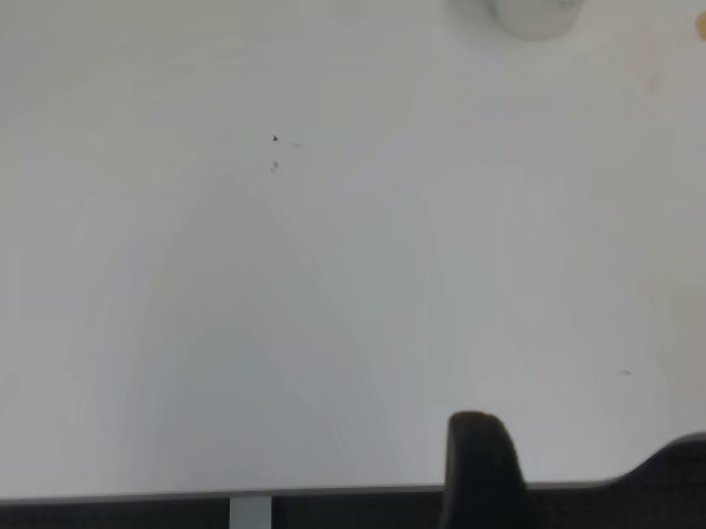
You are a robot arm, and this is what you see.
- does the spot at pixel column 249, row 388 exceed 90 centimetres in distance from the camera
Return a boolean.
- false
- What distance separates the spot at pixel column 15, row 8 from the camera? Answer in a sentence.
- Its depth is about 62.9 centimetres.
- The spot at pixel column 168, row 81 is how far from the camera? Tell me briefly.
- Close to 59.6 centimetres.
